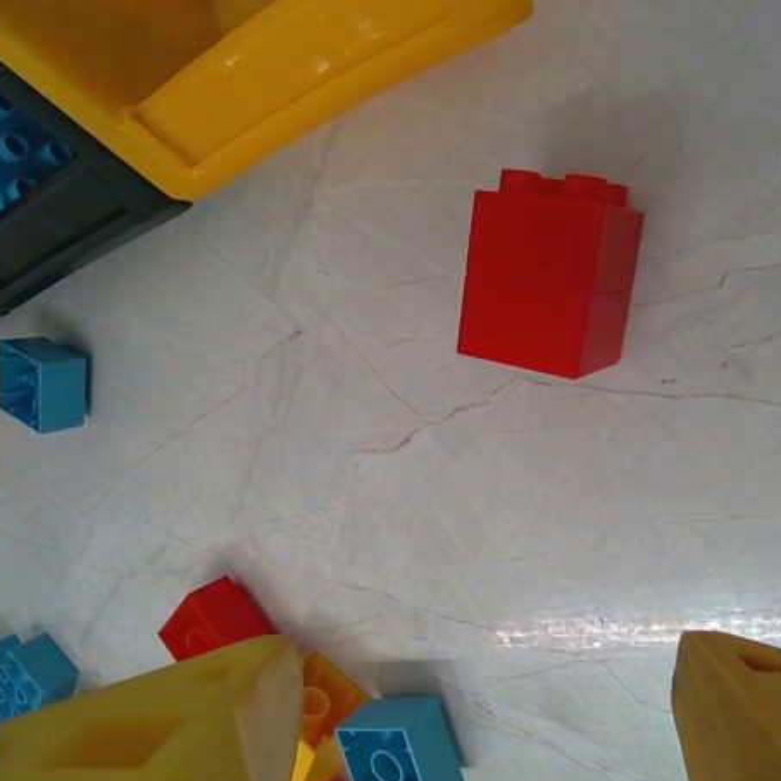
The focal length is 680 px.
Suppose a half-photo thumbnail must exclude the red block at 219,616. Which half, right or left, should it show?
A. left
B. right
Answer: B. right
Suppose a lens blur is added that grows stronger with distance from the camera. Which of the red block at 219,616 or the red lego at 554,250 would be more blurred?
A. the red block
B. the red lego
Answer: A. the red block
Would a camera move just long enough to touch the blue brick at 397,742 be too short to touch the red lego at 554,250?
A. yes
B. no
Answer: B. no
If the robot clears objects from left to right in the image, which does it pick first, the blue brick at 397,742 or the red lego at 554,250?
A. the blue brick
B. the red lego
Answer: A. the blue brick
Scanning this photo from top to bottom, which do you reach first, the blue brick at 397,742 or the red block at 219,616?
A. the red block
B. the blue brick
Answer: A. the red block
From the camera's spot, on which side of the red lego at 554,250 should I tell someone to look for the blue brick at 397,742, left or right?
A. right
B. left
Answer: B. left
